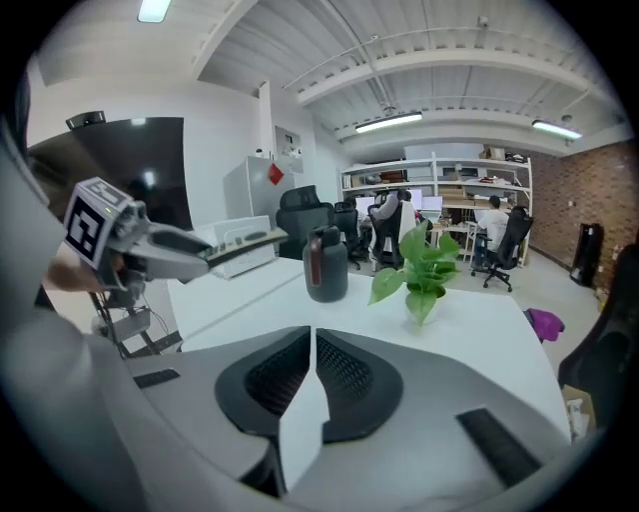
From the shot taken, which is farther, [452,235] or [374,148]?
[374,148]

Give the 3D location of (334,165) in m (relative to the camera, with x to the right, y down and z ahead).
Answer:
(0.414, -1.897, 2.949)

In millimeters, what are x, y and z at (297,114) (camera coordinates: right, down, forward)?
(-271, -2025, 1714)

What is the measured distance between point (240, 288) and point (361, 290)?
0.455m

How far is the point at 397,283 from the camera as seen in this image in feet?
0.762

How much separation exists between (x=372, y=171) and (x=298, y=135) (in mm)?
1902

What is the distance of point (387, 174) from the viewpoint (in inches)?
155.77

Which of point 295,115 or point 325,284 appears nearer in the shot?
point 325,284

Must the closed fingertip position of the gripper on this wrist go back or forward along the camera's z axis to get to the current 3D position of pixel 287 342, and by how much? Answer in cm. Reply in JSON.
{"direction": "back", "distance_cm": 2.5}

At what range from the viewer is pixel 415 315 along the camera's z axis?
24.0cm

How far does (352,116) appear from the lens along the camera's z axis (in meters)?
2.284

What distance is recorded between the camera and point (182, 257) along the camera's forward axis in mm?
139

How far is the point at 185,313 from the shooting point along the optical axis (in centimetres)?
39.1

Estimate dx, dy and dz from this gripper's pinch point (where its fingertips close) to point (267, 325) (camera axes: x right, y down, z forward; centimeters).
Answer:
(-11.9, 13.3, 25.2)

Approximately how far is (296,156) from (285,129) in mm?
391

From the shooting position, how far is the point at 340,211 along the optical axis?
7.245 ft

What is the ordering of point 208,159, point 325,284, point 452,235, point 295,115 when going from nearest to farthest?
point 325,284 → point 208,159 → point 295,115 → point 452,235

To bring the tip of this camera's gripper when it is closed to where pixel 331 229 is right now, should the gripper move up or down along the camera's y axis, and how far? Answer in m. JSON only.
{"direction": "up", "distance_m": 0.119}

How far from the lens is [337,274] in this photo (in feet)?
1.350

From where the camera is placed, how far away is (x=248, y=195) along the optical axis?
43.47 inches

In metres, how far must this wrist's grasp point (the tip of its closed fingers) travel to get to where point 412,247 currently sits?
0.225

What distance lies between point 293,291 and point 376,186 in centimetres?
289.5

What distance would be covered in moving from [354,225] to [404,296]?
6.186ft

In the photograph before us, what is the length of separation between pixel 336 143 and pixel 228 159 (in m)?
2.639

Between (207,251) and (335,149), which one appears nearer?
(207,251)

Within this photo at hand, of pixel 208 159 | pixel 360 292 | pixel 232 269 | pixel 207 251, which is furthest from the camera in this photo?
pixel 208 159

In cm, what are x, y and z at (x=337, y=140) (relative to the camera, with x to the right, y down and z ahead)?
(51.7, -263.0, 299.1)
